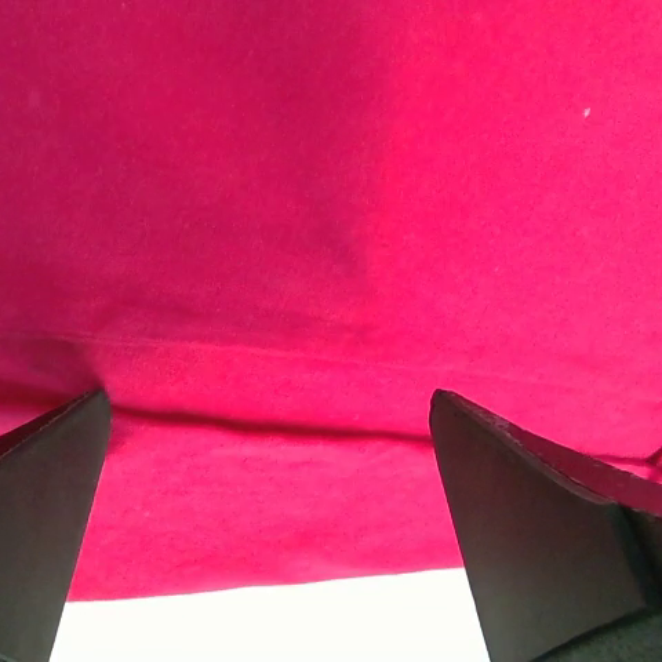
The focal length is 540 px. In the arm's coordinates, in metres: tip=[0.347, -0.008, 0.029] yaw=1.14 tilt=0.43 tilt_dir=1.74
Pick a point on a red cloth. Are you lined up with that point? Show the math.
Red cloth: pixel (271, 207)
Going straight down, the gripper lands at: (253, 375)
Error right in the image ≈ 0.007 m
Error up in the image ≈ 0.050 m
Image right, in the arm's axes = (cos(yaw), sin(yaw)) = (cos(1.14), sin(1.14)) = (0.418, 0.909)
Image up, in the arm's axes = (-sin(yaw), cos(yaw)) = (-0.909, 0.418)
Move = error right · image right + error up · image up = 0.007 · (0.418, 0.909) + 0.050 · (-0.909, 0.418) = (-0.043, 0.027) m
New position = tip + move = (0.347, -0.008) + (-0.043, 0.027) = (0.304, 0.019) m
Distance to move = √((-0.043)² + 0.027²) = 0.051 m
Lined up (within 0.02 m)? 0.051 ≥ 0.02, so no
